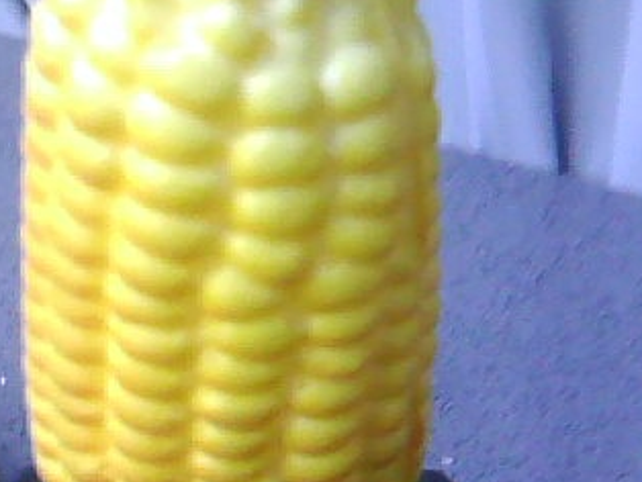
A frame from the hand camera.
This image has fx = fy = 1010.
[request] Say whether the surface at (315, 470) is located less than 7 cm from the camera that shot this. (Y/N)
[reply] N
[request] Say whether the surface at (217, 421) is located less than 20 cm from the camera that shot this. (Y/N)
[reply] Y
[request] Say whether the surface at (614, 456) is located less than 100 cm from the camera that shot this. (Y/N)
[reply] Y
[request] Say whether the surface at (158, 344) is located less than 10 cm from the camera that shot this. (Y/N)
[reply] Y
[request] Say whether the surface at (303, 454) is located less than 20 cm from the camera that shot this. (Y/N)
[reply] Y
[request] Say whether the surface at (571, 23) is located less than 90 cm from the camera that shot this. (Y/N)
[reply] Y
